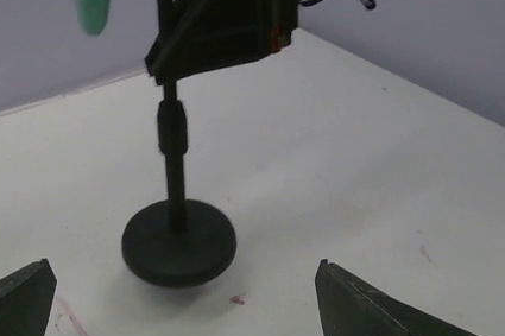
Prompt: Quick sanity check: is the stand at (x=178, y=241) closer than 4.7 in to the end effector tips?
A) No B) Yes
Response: A

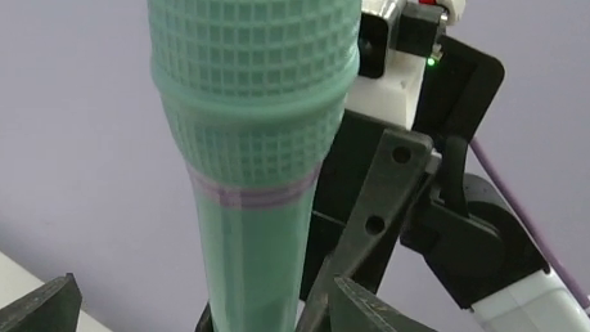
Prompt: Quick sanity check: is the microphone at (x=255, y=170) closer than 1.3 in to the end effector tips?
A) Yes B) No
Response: B

